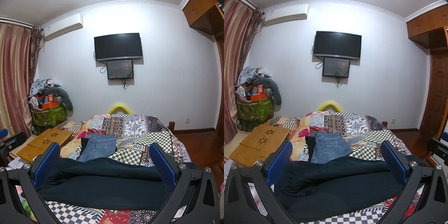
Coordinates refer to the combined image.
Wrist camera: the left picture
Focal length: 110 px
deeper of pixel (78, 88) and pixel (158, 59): Pixel (78, 88)
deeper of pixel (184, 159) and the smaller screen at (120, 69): The smaller screen at (120, 69)
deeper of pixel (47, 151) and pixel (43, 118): Pixel (43, 118)
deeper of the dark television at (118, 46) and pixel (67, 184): The dark television at (118, 46)
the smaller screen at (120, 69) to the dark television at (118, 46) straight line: 0.4 metres
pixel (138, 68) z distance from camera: 1.5 metres
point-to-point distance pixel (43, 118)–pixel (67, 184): 1.6 metres
